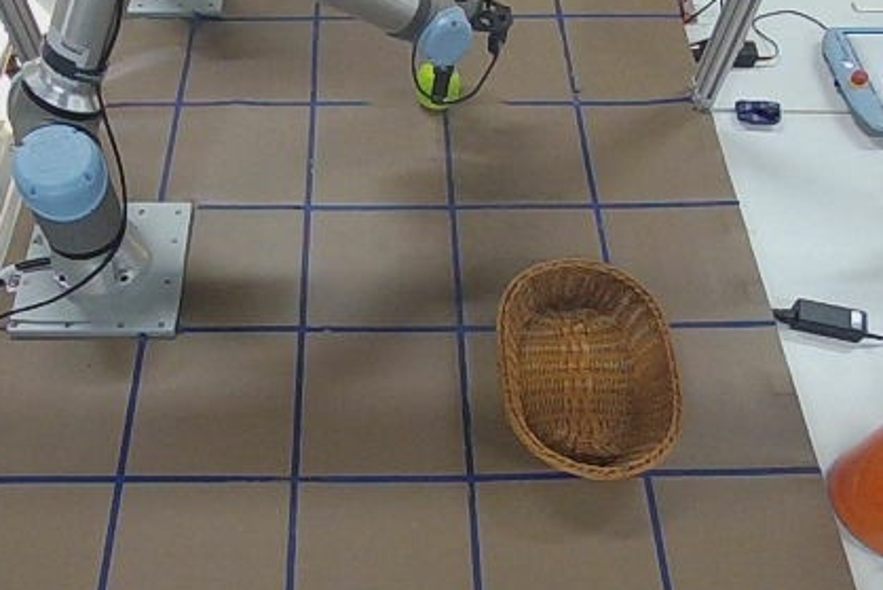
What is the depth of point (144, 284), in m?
1.20
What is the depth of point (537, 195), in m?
1.31
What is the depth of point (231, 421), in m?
1.11
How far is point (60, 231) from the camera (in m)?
1.07
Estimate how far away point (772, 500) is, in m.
1.04
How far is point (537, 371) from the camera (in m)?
1.12
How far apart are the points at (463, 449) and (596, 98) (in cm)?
74.8
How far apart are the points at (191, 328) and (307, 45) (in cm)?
66.1
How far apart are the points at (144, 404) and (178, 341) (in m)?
0.11
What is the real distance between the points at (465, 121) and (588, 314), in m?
0.45
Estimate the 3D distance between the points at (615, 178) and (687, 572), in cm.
66.7
